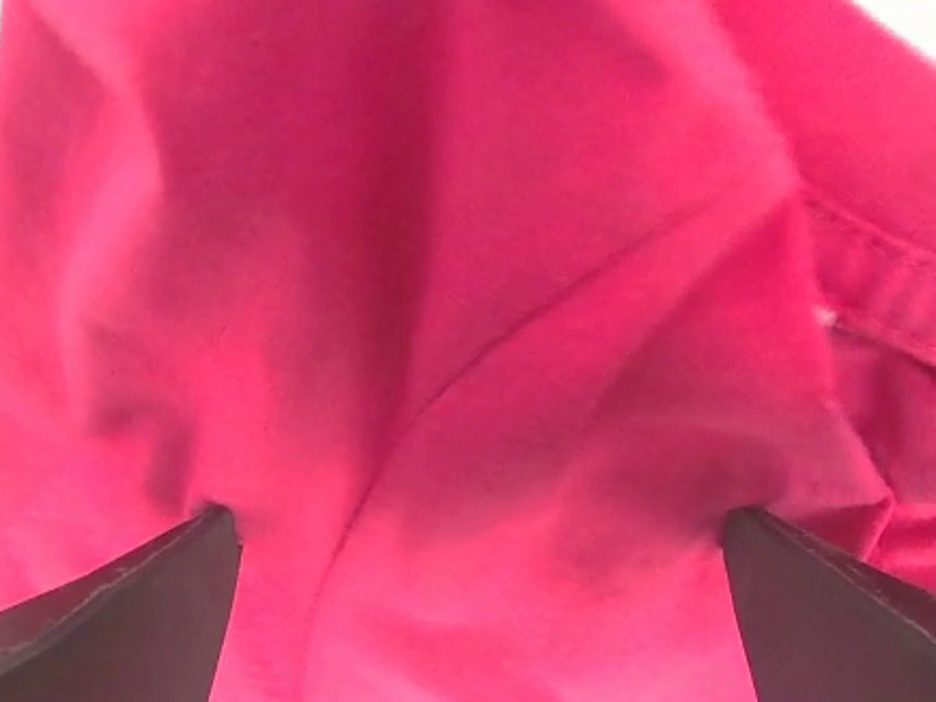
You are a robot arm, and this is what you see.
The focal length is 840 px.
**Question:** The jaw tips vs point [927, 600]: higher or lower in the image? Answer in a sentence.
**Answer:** The jaw tips are higher in the image.

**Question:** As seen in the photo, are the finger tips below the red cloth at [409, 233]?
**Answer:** Yes.

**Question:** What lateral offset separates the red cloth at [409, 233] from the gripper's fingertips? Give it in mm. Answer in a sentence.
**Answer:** To be in line with the red cloth at [409, 233], the fingertips should slide 10 mm to the left.

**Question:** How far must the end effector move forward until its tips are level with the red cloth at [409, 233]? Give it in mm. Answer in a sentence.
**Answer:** Moving straight along its axis, the tool tip reaches the level of the red cloth at [409, 233] after 20 mm.

